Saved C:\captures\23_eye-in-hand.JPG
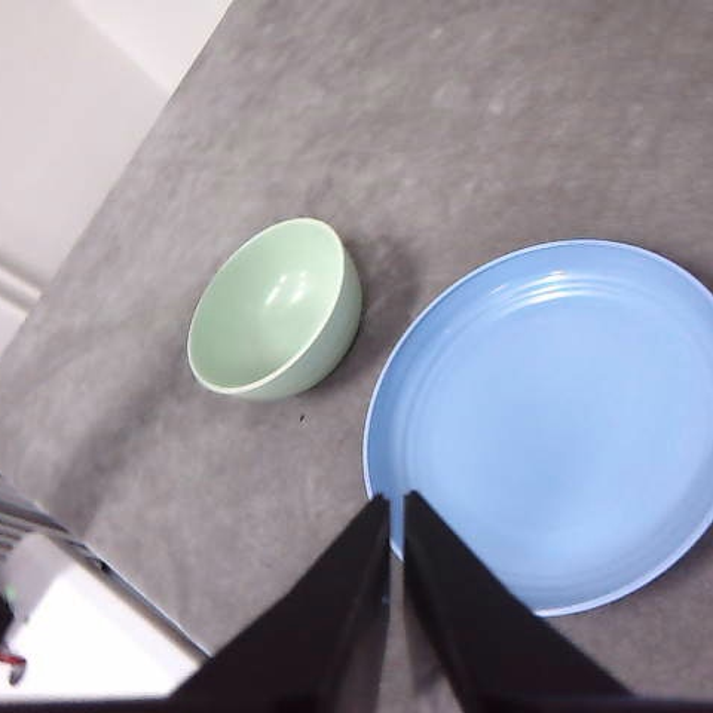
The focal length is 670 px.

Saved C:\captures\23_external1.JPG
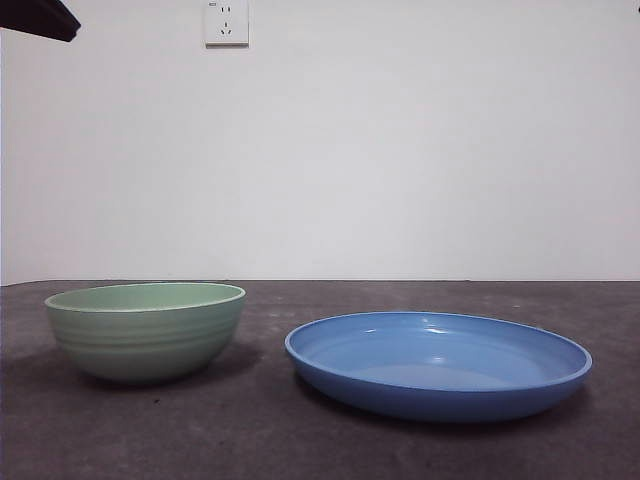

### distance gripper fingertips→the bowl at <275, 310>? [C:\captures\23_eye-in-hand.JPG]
0.42 meters away.

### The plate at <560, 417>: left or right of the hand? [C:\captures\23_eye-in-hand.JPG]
The answer is right.

